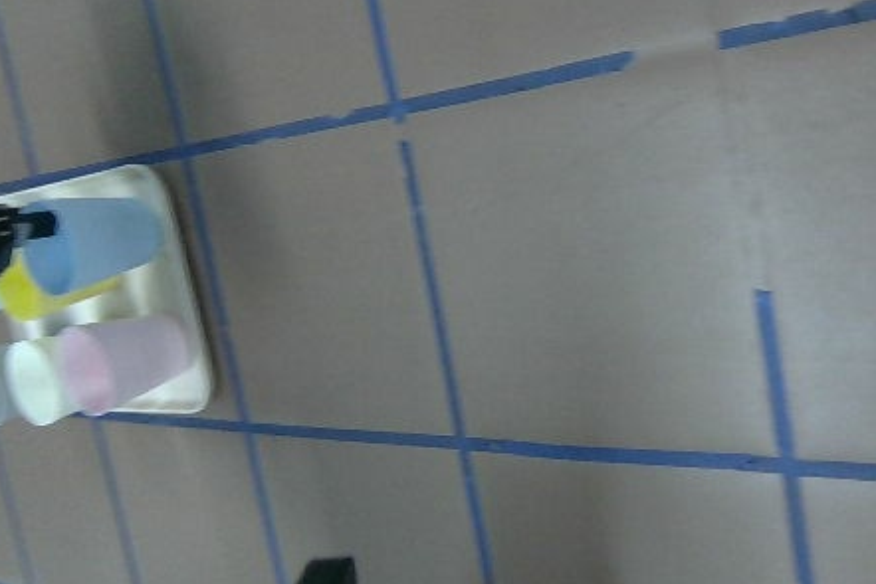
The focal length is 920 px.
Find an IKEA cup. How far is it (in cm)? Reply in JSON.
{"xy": [106, 238], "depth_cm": 72.9}
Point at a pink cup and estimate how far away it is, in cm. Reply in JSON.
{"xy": [117, 361], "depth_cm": 74.0}
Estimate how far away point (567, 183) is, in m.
0.562
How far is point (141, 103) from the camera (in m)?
0.776
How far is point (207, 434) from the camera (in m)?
0.822
